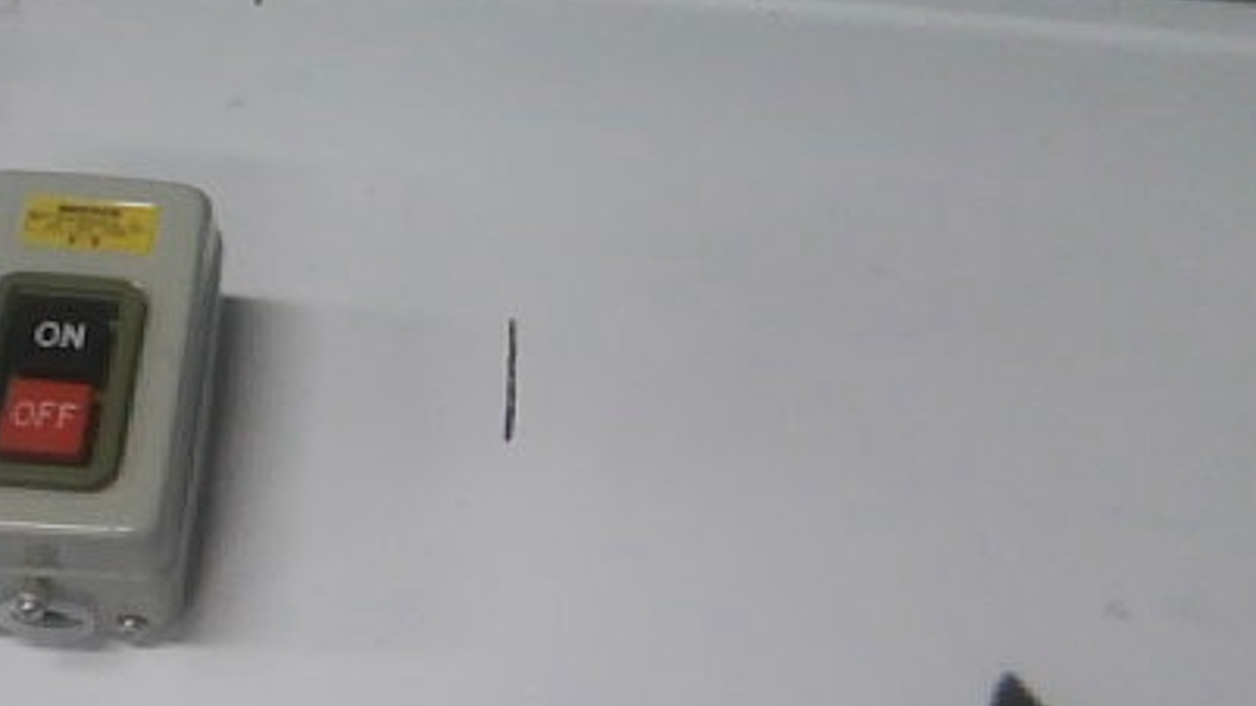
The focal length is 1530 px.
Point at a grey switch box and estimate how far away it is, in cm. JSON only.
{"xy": [51, 463], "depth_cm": 31.5}
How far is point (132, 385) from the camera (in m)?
0.326
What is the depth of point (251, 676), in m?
0.350
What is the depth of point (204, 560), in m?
0.364
